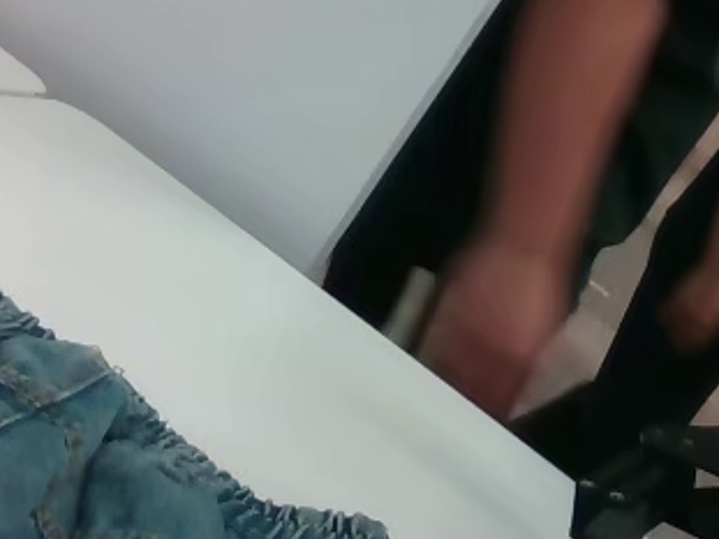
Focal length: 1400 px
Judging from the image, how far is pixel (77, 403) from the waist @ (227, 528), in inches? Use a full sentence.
The estimated distance from the waist @ (227, 528) to pixel (77, 403) is 2.6 in.
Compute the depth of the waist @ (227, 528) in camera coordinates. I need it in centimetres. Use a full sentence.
The waist @ (227, 528) has a depth from the camera of 46.6 cm.
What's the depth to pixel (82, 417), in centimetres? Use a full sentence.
Pixel (82, 417) has a depth from the camera of 43.9 cm.
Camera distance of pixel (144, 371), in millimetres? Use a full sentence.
Pixel (144, 371) is at a depth of 588 mm.
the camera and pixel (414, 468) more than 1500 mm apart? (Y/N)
N
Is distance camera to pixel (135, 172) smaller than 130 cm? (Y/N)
Y
